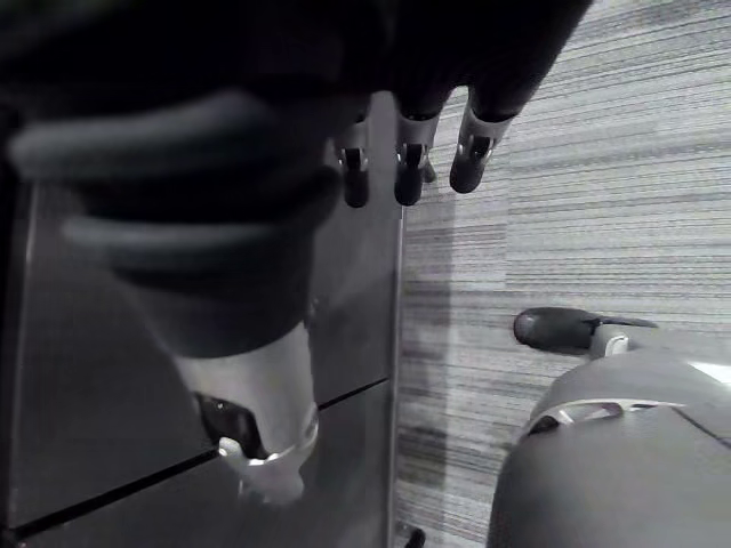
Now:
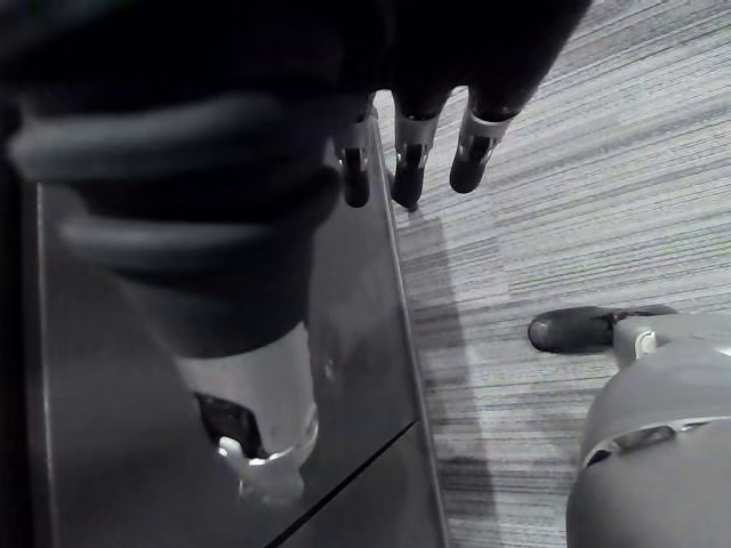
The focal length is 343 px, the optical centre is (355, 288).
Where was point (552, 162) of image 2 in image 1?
[579, 159]
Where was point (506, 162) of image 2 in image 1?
[534, 150]
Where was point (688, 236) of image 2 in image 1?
[691, 260]
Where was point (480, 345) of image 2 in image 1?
[464, 327]
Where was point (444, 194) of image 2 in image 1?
hidden
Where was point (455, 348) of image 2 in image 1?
[439, 325]
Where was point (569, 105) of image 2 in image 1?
[610, 103]
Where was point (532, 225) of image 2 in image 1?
[543, 219]
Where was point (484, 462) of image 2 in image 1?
[444, 436]
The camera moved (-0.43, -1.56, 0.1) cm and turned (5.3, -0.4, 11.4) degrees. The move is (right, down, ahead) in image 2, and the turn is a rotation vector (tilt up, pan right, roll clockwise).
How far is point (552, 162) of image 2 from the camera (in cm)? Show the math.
Match in image 1: (579, 159)
Lens distortion: small
With the camera's turn undone = (579, 159) rotated by (-5.3, 0.4, -11.4) degrees = (548, 153)
Parallax in y = 153 - 162 = -9 px, too small to triangulate
Depth by eye ≈ 57.6 cm
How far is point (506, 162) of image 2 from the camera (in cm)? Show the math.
Match in image 1: (534, 150)
Lens distortion: small
With the camera's turn undone = (534, 150) rotated by (-5.3, 0.4, -11.4) degrees = (504, 154)
Parallax in y = 154 - 162 = -8 px, too small to triangulate
Depth by eye ≈ 61.1 cm
